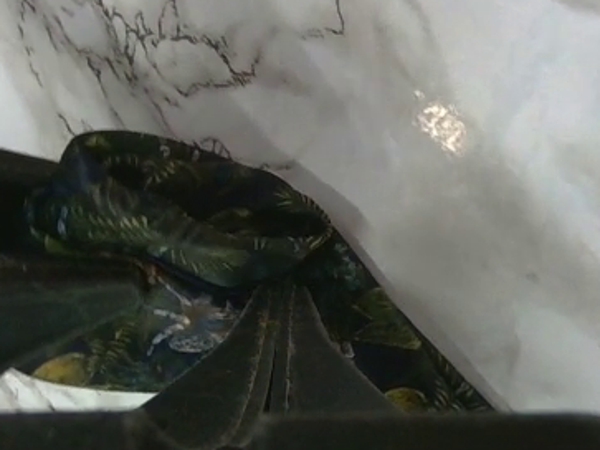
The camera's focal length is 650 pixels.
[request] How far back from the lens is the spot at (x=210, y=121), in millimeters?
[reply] Close to 169mm.
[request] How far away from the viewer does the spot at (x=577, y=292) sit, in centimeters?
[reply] About 13.5cm from the camera.
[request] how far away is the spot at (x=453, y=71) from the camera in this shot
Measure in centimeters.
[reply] It's roughly 13.4cm from the lens.
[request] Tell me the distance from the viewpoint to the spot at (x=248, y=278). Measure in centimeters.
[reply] Somewhere near 14.0cm.
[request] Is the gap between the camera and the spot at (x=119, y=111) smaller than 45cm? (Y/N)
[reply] Y
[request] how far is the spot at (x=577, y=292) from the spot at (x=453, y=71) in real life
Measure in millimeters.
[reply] approx 53mm
